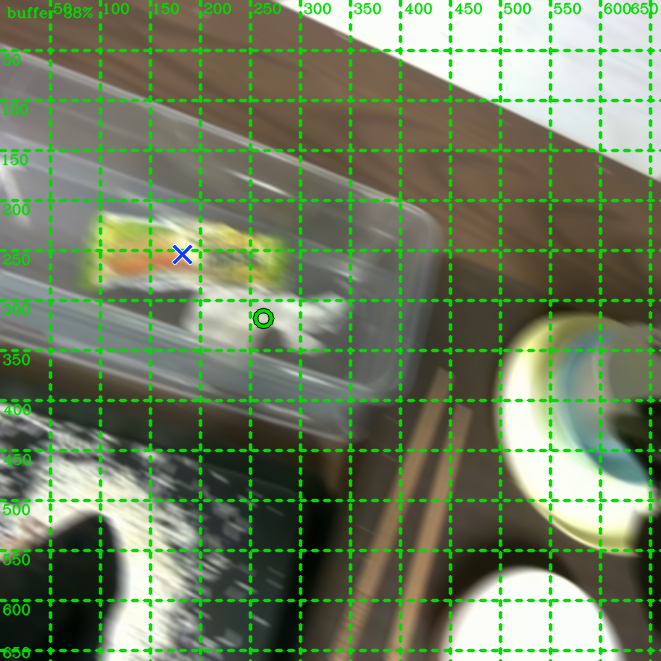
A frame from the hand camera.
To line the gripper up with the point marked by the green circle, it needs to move 7.3cm to the left.
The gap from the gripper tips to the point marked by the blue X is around 35.3cm.
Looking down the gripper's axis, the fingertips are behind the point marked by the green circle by 28.9cm.
